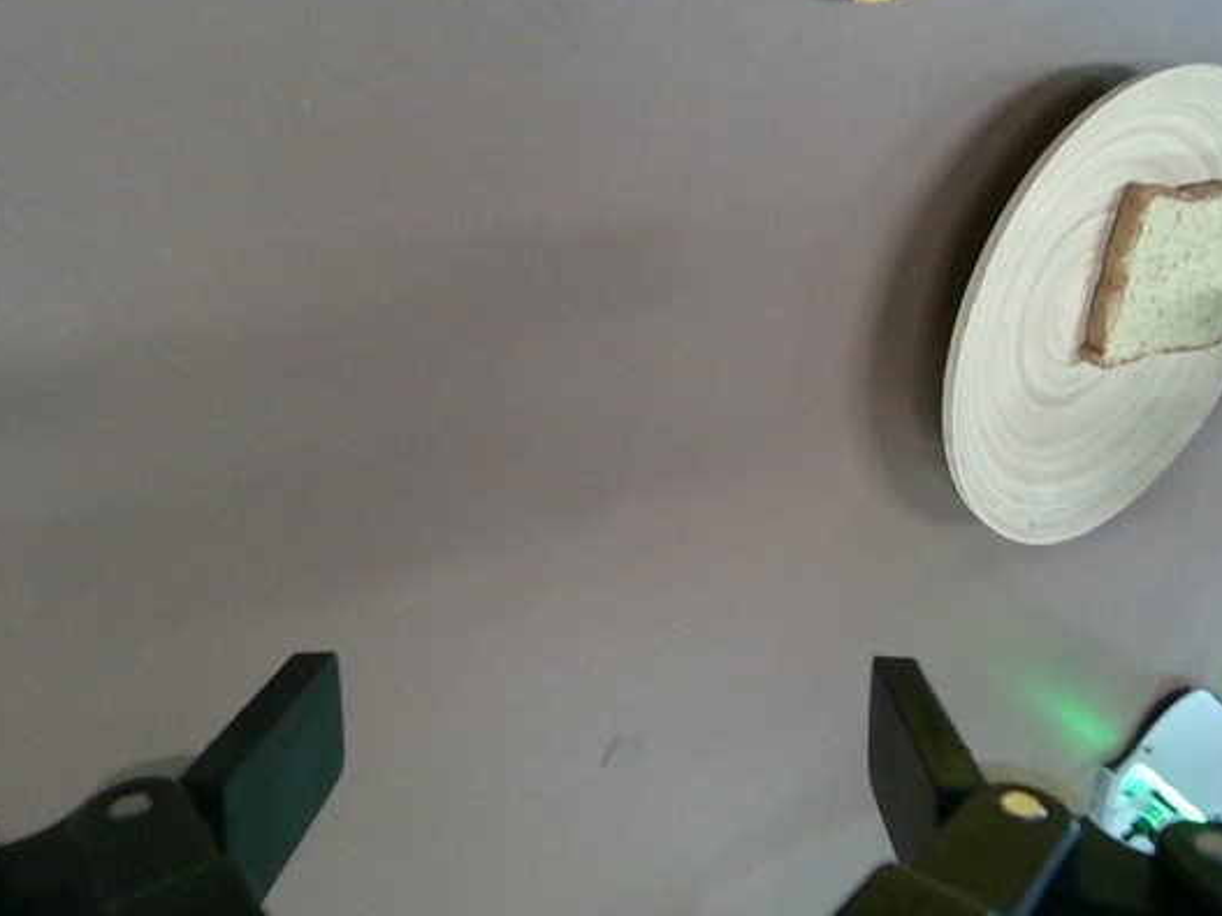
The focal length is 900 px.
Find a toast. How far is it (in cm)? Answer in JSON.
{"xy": [1188, 267], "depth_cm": 54.6}
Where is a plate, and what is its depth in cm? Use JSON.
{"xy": [1049, 420], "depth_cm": 57.5}
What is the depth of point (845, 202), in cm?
44.4
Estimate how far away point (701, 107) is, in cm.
38.2
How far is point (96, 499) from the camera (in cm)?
31.6
